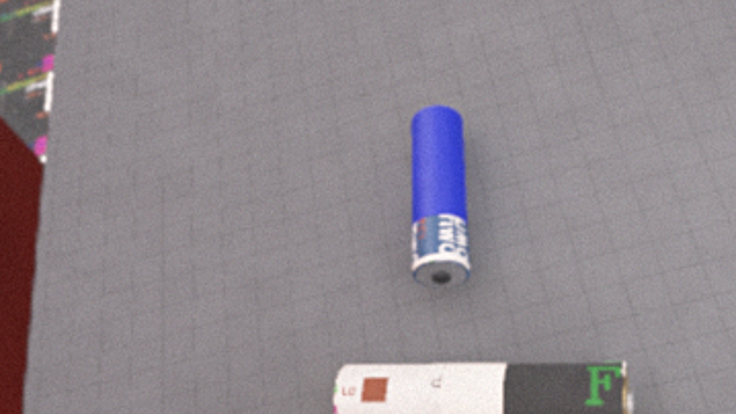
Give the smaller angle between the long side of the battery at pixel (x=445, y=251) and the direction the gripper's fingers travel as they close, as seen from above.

About 89°.

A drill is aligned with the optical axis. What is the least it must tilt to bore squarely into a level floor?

About 39°.

